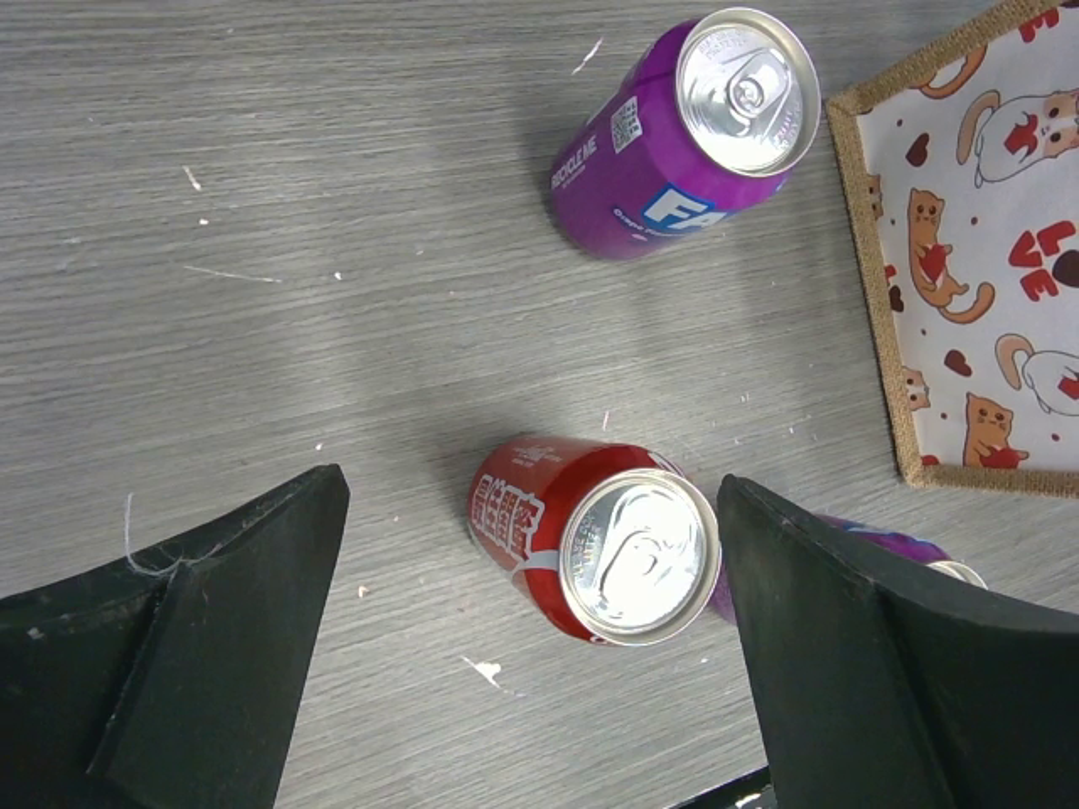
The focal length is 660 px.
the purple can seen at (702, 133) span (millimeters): 116
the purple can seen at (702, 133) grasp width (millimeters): 60
